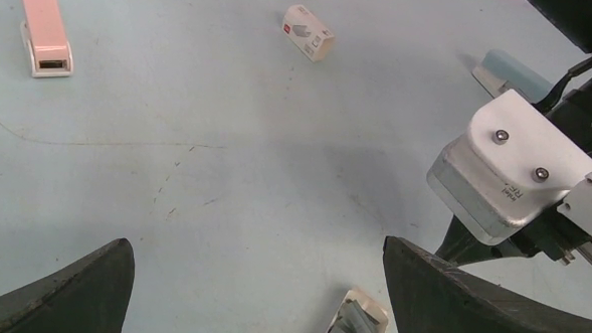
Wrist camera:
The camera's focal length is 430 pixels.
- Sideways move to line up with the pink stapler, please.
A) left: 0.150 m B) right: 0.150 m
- A
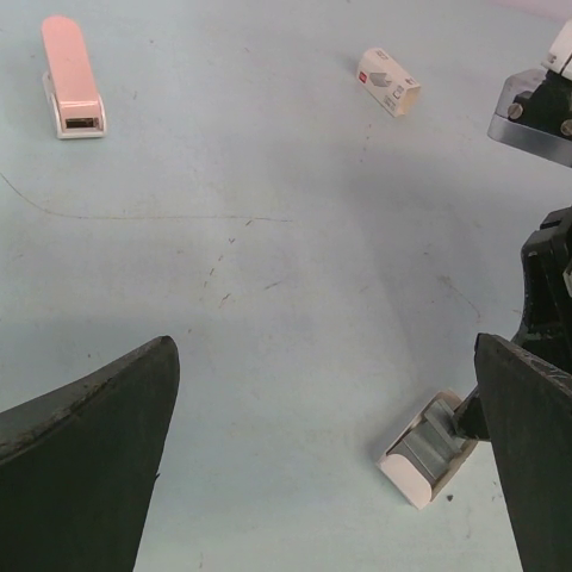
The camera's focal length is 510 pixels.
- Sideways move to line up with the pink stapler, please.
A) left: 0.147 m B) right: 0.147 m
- A
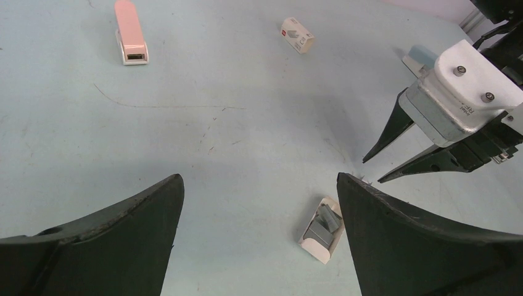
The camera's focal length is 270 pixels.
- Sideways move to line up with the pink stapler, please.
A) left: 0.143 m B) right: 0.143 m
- A
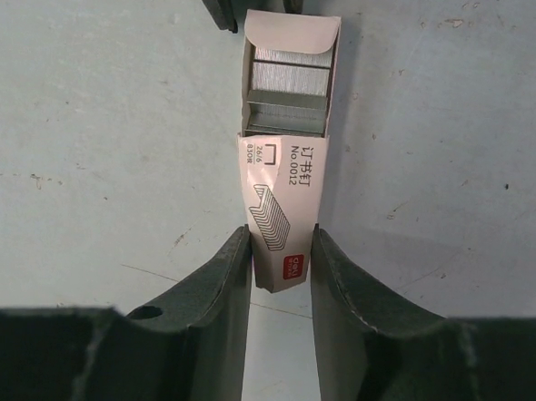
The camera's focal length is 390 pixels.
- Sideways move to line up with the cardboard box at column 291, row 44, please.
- Right: 0.004 m
